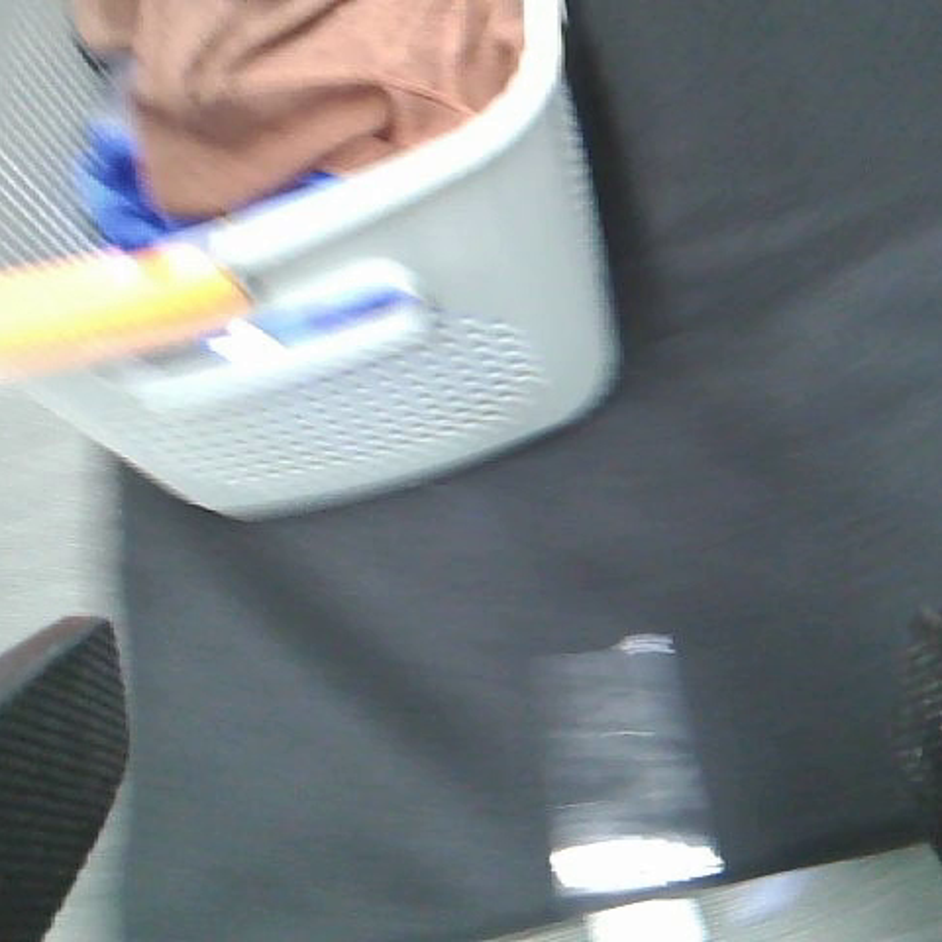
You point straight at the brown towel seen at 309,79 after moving 8.6 centimeters to the left and 6.4 centimeters up.
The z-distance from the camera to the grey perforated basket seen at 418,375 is 38.0 centimeters.
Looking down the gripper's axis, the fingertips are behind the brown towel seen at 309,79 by 36.5 centimeters.
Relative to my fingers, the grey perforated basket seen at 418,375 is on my left.
